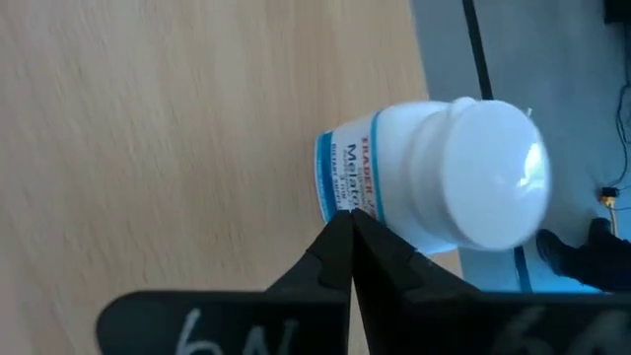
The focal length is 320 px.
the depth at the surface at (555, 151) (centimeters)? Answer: 177.1 centimeters.
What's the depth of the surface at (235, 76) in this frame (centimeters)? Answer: 13.8 centimeters.
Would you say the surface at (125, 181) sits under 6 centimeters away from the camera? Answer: No.
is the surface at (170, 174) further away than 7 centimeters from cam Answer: Yes.
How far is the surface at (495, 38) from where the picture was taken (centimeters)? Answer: 161.0 centimeters.
